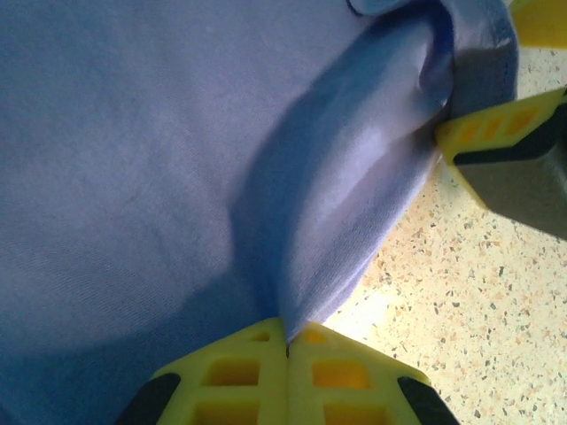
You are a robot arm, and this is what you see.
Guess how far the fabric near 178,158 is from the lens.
4.5 inches from the camera.
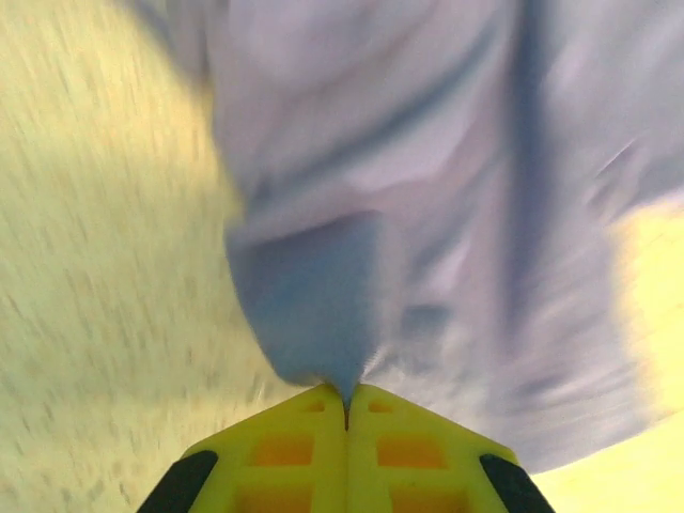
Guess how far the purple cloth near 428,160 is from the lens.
6.9 inches from the camera.
